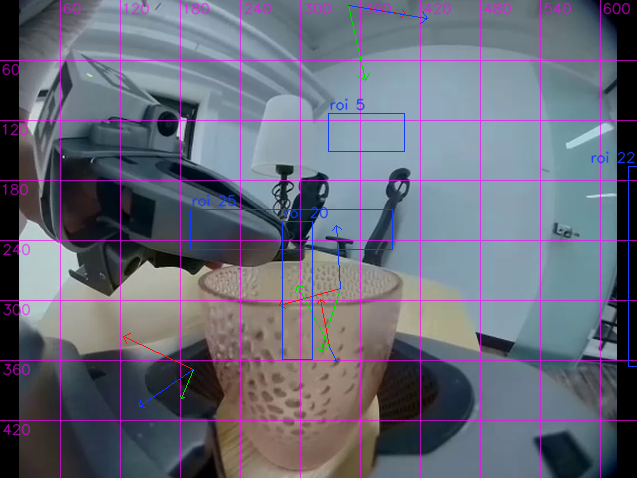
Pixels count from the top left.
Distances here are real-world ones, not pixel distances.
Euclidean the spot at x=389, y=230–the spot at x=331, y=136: 1.0 m.
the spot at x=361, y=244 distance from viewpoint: 1.4 m.
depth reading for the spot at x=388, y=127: 1.2 m.
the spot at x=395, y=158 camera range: 1.2 m.
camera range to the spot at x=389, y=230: 1.3 m.
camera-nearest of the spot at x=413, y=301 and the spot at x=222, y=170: The spot at x=413, y=301.
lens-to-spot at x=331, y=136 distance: 1.5 m.
